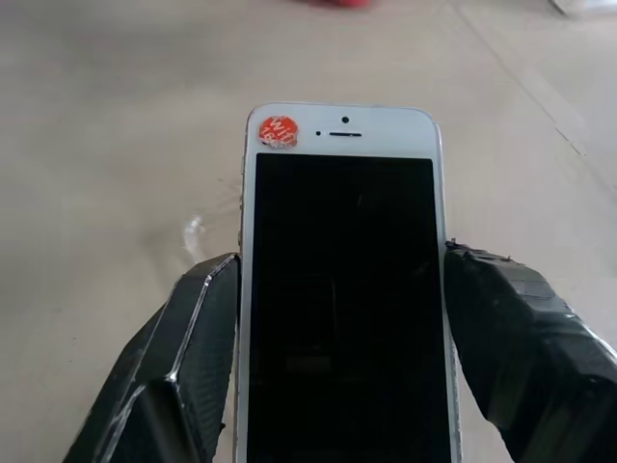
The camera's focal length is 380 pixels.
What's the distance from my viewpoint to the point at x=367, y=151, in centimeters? About 11.1 centimeters
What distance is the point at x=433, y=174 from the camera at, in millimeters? About 109 millimeters
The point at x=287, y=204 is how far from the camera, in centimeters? About 10.6 centimeters
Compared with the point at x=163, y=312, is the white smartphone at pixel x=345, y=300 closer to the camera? No
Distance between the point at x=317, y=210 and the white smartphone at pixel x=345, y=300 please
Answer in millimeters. About 26 millimeters
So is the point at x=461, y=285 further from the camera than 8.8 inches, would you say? No
